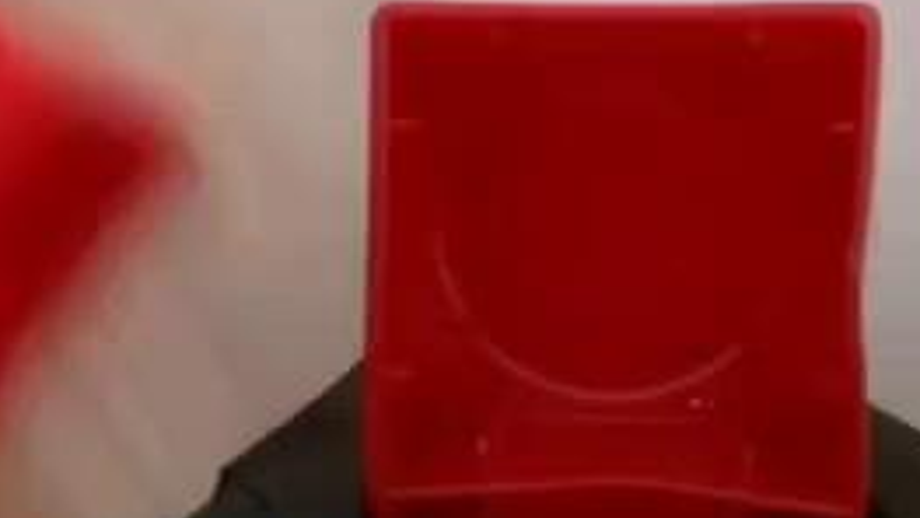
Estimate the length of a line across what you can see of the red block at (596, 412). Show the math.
Actual span ≈ 3.2 cm
Endpoints: (369, 412), (865, 412)
Apparent span = 865 − 369 = 496 px
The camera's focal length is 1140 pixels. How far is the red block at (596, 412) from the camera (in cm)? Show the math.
Depth = focal length × actual span ÷ apparent span = 1140 × 3.2 ÷ 496 = 7.4 cm
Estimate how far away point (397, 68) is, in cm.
7.3
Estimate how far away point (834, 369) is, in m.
0.073
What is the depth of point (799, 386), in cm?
7.3
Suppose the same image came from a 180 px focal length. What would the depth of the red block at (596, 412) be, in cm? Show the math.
Depth = focal length × actual span ÷ apparent span = 180 × 3.2 ÷ 496 = 1.2 cm
